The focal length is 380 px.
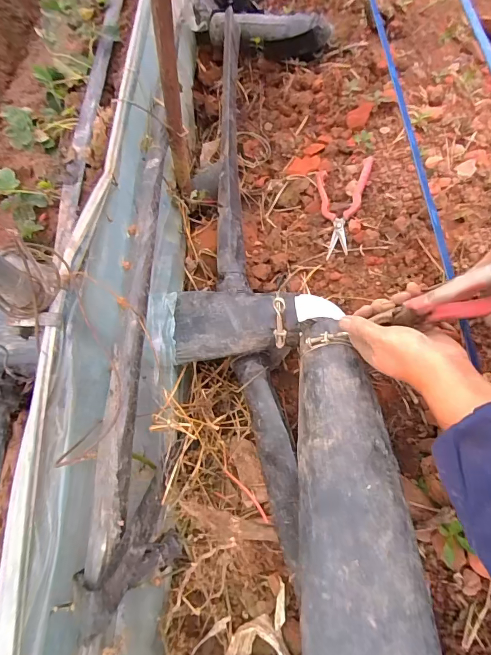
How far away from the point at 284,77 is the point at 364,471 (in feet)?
2.738

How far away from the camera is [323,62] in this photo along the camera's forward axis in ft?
2.733

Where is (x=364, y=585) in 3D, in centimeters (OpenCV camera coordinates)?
(10.7, 23.2, 34.1)

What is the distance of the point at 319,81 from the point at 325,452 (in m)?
0.770

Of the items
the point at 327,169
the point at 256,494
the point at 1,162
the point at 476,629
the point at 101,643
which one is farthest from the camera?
the point at 1,162

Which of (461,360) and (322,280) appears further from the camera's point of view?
(322,280)

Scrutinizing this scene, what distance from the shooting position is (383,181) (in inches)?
25.96

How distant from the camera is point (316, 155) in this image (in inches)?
29.12

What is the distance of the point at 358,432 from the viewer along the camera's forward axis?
1.317ft

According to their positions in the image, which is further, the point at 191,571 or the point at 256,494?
the point at 256,494

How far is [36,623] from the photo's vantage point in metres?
0.305

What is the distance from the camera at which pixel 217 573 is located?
0.487 meters

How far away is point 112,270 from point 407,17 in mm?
902

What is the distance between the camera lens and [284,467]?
47.8 cm

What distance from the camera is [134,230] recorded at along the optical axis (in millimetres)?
541

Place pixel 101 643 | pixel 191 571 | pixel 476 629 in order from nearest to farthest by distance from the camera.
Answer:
pixel 101 643, pixel 476 629, pixel 191 571

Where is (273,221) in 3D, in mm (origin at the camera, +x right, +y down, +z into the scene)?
(54, -204, 743)

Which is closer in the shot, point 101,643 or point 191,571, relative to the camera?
point 101,643

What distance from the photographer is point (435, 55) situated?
81.1 centimetres

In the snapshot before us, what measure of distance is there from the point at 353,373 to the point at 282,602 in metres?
0.282

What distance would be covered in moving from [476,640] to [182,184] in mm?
772

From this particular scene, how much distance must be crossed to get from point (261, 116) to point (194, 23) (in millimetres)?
283

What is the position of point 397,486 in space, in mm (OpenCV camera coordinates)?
(152, 159, 378)
